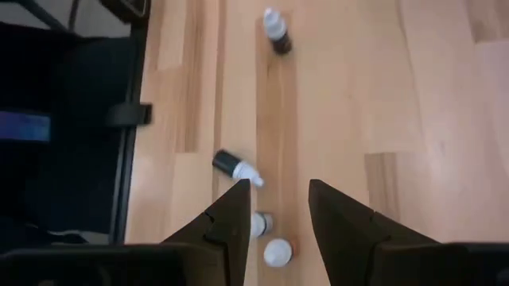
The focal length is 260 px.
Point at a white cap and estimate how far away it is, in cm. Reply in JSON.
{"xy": [278, 253], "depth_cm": 17.7}
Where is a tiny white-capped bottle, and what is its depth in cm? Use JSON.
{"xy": [232, 166], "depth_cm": 22.1}
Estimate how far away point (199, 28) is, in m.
0.29
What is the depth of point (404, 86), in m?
0.21
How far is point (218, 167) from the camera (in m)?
0.23
